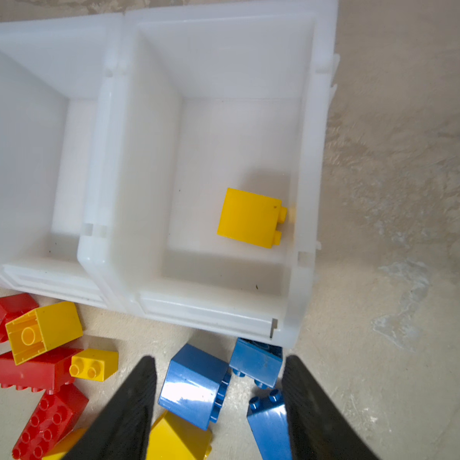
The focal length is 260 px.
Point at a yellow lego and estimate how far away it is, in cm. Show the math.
Pixel: (253, 213)
Opposite edges: (222, 211), (276, 224)
Span in pixels = sqrt((276 - 222)^2 + (224 - 211)^2) = 56 px
Actual span: about 3.8 cm
Depth = focal length * actual span / span in pixels = 260 * 3.8 / 56 = 17.6 cm
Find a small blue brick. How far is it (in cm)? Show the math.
Pixel: (197, 377)
Opposite edges: (167, 372), (223, 400)
Span in pixels = sqrt((223 - 167)^2 + (400 - 372)^2) = 63 px
Actual span: about 4.4 cm
Depth = focal length * actual span / span in pixels = 260 * 4.4 / 63 = 18.2 cm
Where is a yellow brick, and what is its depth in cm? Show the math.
Pixel: (95, 365)
Opposite edges: (71, 362), (117, 367)
Span in pixels = sqrt((117 - 71)^2 + (367 - 362)^2) = 46 px
Actual span: about 3.7 cm
Depth = focal length * actual span / span in pixels = 260 * 3.7 / 46 = 20.9 cm
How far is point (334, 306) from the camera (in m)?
0.19
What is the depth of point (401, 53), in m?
0.19
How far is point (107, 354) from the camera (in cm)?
22.5
